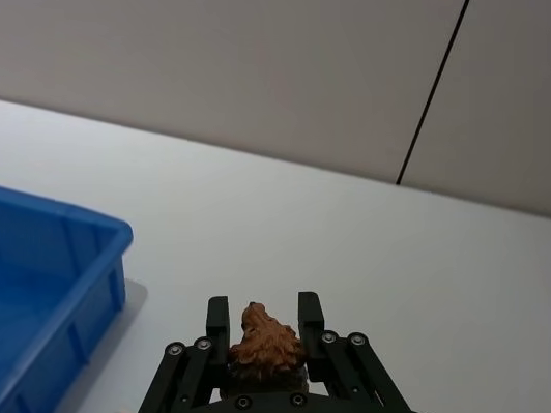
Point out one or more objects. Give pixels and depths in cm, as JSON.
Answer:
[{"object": "brown doll", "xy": [260, 344], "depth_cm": 15.3}]

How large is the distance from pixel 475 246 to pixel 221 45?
1.137ft

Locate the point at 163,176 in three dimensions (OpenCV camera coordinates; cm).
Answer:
(-12.7, -3.4, 45.4)

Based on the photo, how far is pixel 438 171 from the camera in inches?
18.97

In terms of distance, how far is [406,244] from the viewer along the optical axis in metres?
0.419

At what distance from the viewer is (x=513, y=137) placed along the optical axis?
442 millimetres

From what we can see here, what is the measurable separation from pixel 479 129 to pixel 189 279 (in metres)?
0.339

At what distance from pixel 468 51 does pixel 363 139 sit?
136 millimetres

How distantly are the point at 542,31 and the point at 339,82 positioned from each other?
0.187 m

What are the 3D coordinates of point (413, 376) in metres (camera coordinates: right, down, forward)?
(0.102, 0.126, 0.307)

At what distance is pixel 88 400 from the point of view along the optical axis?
0.848 ft

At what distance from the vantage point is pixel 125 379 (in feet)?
0.900

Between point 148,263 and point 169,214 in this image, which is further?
point 169,214

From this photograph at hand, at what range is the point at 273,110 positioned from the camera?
1.575 feet

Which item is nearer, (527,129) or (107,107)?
(527,129)

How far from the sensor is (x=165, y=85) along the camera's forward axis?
1.606 feet

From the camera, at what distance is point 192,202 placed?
16.80 inches

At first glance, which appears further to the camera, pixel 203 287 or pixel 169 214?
pixel 169 214
